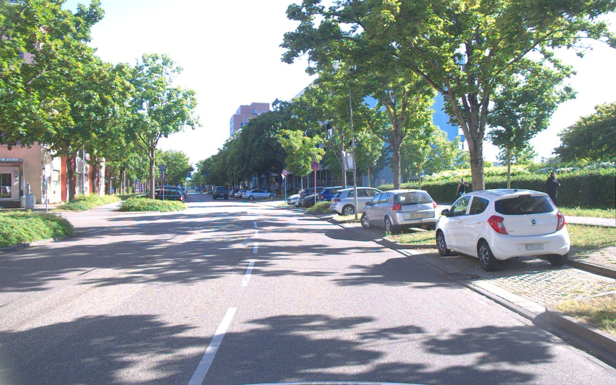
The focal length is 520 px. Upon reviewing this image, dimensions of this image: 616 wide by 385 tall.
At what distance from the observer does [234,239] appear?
16300 mm

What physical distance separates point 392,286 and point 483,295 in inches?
56.1

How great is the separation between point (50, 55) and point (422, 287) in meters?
14.4

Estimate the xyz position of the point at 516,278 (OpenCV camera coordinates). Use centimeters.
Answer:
(350, 147, 893)

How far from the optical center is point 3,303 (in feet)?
24.6

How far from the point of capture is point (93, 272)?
10.1 metres

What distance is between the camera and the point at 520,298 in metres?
7.38

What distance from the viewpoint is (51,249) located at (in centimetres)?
1448

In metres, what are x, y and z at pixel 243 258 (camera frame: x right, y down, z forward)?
(-1.57, 1.49, 11.72)

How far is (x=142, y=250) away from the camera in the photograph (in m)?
13.7

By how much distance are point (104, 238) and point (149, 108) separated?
23.1 m

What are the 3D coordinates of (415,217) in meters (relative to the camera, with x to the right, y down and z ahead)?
(3.43, 0.90, 17.33)

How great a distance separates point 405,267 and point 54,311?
6.50 metres

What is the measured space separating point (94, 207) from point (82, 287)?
3369 centimetres

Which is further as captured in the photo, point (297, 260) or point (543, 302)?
point (297, 260)

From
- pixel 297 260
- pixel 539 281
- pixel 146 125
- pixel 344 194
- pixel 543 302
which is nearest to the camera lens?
pixel 543 302

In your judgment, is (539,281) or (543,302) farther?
(539,281)

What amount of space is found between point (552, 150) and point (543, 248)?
40670 mm

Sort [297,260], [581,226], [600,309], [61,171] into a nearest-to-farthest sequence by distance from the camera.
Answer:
[600,309] → [297,260] → [581,226] → [61,171]

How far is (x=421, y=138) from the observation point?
3314cm

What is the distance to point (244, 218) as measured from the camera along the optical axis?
2590 cm

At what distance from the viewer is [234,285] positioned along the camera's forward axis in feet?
27.5

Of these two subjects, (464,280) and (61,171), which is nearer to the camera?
(464,280)
